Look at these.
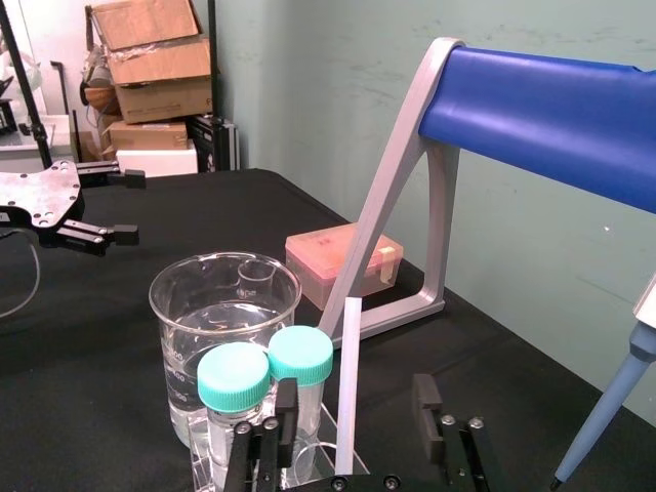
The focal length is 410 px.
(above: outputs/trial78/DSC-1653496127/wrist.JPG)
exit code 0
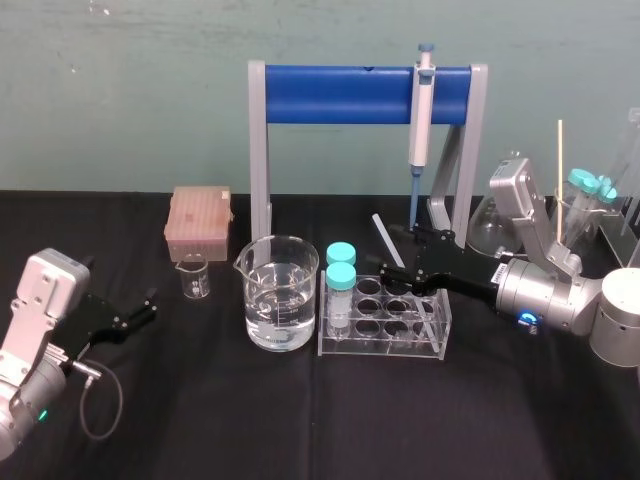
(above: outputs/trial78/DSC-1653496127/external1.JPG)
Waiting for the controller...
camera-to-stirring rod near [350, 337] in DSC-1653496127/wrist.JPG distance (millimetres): 173
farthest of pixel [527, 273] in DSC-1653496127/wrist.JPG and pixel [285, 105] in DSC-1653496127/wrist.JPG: pixel [285, 105] in DSC-1653496127/wrist.JPG
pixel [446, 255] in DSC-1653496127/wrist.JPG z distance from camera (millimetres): 427
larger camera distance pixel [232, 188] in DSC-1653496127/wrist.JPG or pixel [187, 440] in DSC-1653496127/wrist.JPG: pixel [232, 188] in DSC-1653496127/wrist.JPG
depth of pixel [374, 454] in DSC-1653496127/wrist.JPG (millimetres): 296
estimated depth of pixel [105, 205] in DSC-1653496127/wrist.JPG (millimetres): 638
